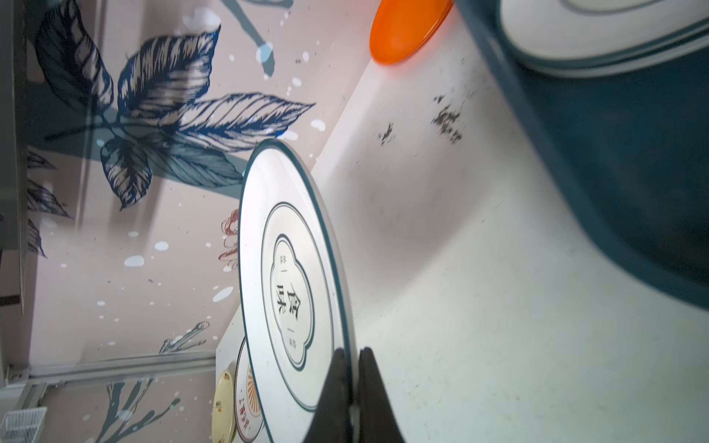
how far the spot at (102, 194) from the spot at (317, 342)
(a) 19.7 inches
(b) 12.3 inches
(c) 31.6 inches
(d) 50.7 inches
a
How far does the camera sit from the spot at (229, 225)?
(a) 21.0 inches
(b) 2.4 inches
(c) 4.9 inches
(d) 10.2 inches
a
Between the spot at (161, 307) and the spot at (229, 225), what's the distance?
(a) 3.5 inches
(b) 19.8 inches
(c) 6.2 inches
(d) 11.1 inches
d
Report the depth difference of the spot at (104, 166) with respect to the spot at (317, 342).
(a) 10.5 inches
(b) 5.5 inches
a
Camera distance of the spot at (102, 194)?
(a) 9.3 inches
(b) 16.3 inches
b
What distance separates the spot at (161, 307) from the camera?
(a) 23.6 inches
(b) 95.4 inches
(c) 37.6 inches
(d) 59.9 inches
a
